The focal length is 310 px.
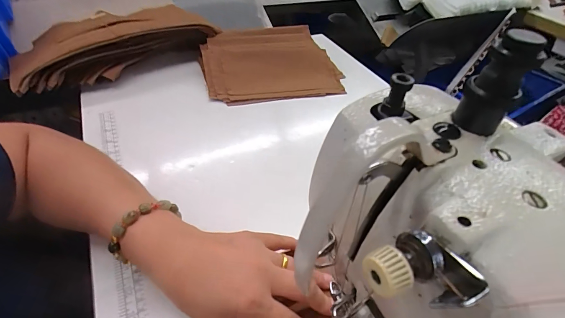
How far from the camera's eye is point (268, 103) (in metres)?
0.539

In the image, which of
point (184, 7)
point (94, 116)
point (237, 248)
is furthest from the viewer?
point (184, 7)

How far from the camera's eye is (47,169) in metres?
0.299

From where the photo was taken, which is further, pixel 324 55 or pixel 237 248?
pixel 324 55

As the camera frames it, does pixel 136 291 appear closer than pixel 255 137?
Yes

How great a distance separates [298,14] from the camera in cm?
105.2

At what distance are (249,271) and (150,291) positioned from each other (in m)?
0.112

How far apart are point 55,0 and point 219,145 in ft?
1.961

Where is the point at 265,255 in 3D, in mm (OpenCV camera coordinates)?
(-16, 86, 279)

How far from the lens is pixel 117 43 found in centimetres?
50.8

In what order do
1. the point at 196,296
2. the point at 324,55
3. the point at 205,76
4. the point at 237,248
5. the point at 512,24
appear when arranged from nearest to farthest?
the point at 196,296 < the point at 237,248 < the point at 205,76 < the point at 324,55 < the point at 512,24

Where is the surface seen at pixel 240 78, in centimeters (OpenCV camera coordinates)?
(-7.4, -14.1, 54.5)

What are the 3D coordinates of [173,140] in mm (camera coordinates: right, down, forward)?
(-200, -33, 567)

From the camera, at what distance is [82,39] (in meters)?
0.560

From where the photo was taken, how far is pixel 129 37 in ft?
1.716

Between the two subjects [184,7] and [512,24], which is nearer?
[184,7]

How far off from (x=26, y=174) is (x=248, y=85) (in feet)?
1.114

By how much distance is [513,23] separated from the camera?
41.55 inches

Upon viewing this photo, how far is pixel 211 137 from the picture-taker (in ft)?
1.845

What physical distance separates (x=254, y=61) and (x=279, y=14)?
1.694 ft

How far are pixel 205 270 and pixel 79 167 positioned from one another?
166mm

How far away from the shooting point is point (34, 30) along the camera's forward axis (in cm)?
77.4

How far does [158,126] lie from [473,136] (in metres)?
0.518
